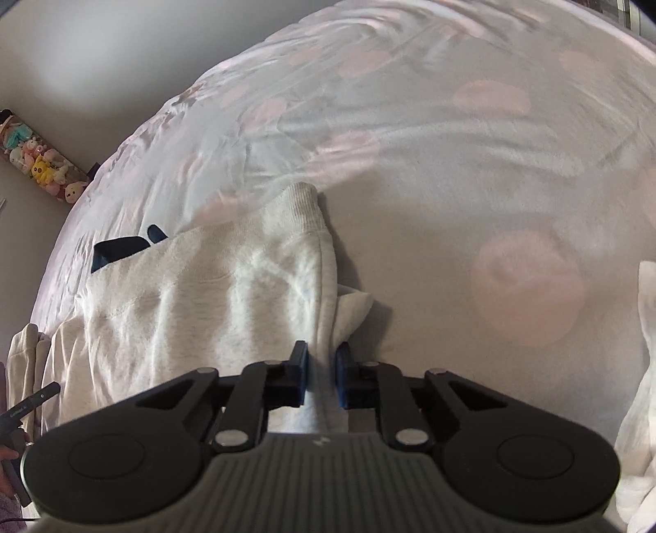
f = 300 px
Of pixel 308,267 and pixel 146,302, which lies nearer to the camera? pixel 308,267
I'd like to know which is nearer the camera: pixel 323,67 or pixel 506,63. pixel 506,63
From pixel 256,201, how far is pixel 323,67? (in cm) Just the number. 25.2
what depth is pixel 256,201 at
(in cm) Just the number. 28.3
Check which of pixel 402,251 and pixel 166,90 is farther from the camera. pixel 166,90
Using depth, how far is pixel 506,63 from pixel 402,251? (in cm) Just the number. 25.1
